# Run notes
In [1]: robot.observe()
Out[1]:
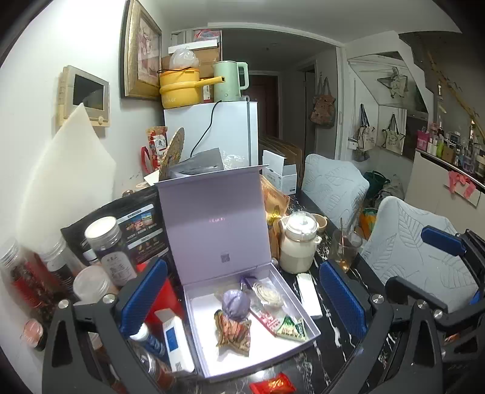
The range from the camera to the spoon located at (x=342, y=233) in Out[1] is four hundred fifty-seven millimetres.
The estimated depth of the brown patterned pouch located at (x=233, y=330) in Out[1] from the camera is two hundred eighty-six millimetres.
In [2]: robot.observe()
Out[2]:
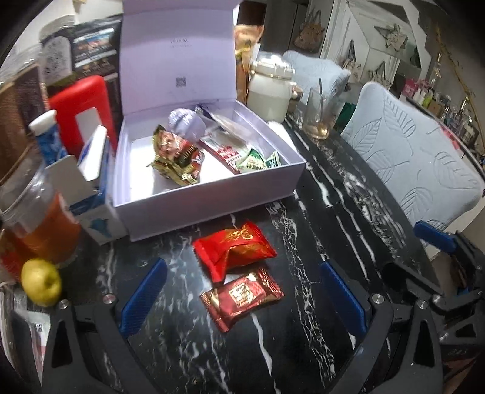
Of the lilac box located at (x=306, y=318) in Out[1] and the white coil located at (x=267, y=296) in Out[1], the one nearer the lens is the lilac box.
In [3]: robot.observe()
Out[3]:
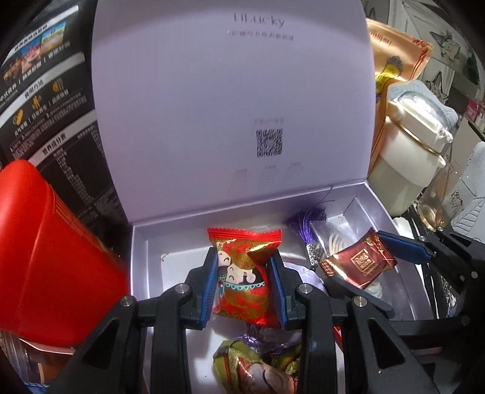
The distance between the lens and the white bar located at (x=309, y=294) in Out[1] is three hundred eighty-five millimetres.
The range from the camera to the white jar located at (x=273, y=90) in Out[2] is three hundred nineteen millimetres.
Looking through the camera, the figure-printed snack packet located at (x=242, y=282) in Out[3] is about ninety-five millimetres away.
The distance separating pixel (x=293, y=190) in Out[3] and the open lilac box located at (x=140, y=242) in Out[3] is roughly one hundred twenty-eight millimetres.
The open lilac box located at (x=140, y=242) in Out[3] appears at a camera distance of one hundred twenty-six millimetres.
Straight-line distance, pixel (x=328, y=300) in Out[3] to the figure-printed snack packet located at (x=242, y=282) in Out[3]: forty-six millimetres.
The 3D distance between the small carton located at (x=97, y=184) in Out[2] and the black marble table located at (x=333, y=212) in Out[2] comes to two hundred ninety millimetres.
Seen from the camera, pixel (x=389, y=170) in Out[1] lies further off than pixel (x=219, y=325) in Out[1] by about one thousand four hundred twenty-two millimetres.
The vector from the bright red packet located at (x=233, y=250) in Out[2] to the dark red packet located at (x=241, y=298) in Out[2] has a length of forty-five millimetres.
